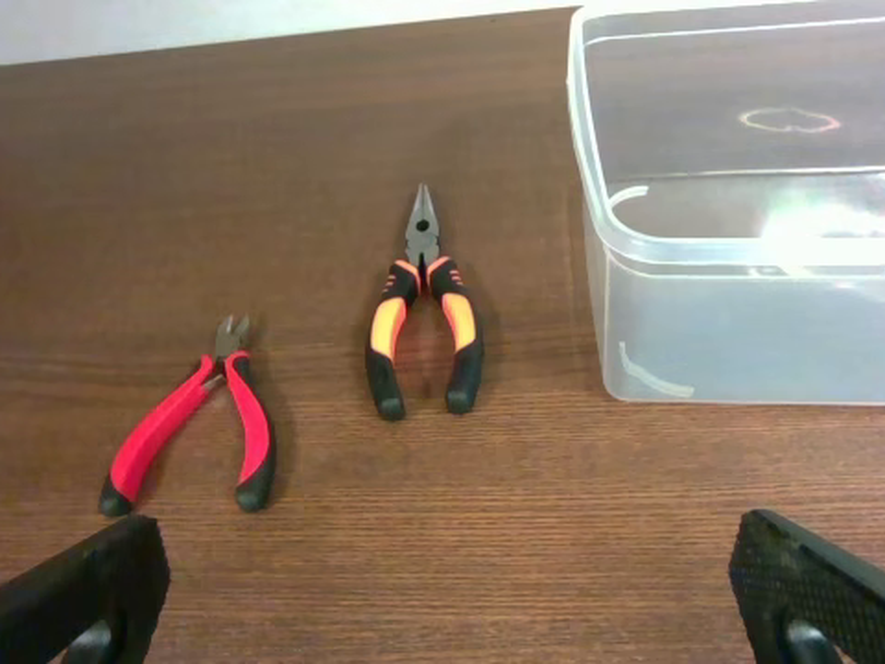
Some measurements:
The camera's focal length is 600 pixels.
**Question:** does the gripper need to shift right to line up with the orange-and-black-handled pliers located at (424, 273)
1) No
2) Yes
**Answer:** 1

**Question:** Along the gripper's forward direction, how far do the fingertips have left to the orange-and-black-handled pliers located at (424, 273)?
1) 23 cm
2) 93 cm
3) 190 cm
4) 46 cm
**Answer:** 1

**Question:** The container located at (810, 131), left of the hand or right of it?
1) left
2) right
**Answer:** 2

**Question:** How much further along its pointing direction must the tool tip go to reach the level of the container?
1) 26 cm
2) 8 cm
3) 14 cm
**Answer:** 1

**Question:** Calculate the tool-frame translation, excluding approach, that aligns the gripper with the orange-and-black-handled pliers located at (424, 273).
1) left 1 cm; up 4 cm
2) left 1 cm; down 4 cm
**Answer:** 2

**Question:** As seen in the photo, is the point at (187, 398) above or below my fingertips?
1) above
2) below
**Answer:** 1

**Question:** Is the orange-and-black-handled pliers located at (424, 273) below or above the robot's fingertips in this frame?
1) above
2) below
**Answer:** 1

